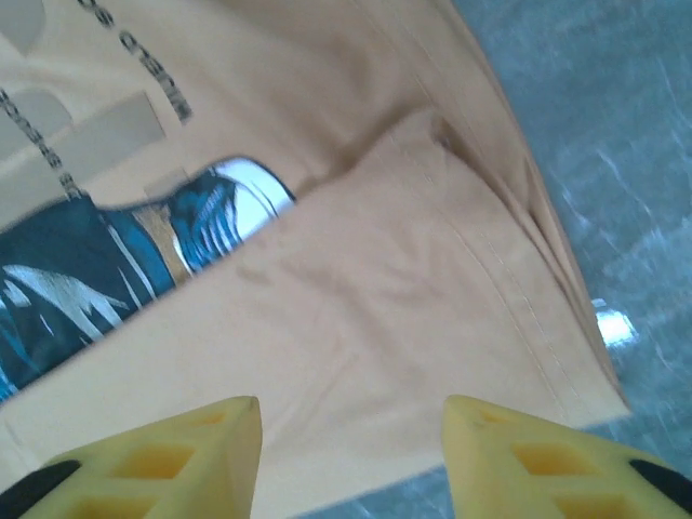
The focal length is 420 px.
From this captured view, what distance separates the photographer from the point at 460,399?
0.085 meters

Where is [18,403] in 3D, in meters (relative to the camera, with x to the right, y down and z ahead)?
(-0.164, 0.073, 0.207)

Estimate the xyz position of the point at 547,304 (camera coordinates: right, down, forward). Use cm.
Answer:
(6.8, 1.7, 14.4)

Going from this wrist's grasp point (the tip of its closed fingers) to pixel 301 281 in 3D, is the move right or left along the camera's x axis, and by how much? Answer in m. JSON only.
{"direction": "left", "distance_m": 0.019}

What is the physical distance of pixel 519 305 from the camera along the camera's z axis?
146 millimetres

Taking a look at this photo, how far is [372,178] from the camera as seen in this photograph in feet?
0.465

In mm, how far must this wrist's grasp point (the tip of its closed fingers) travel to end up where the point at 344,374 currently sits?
75

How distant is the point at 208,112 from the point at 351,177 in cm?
5.5

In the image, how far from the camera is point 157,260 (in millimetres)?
167

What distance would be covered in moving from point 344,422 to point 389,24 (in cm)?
14.8

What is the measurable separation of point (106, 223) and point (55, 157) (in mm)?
31

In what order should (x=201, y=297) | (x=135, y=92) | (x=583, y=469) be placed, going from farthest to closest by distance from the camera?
1. (x=201, y=297)
2. (x=135, y=92)
3. (x=583, y=469)

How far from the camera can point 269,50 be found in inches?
5.32

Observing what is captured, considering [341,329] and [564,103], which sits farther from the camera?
[341,329]

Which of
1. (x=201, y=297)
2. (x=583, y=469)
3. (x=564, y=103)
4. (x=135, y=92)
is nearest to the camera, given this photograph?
(x=583, y=469)

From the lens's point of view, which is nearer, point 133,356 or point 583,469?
point 583,469

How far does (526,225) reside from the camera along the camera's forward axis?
0.450 feet

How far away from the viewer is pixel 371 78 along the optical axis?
0.132 meters

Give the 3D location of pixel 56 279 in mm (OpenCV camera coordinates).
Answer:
(-125, 10, 179)

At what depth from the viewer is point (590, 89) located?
12.2 cm

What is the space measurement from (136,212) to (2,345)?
0.105 metres

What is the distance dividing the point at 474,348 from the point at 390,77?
0.098 meters

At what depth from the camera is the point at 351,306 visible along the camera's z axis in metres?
0.158

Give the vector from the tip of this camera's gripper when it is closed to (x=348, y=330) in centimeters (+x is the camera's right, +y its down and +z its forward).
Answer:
(-0.1, -0.7, 6.8)

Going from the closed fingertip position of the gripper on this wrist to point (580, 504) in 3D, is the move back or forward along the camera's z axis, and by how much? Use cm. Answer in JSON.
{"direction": "back", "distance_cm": 3.5}

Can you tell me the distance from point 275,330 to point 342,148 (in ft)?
0.247
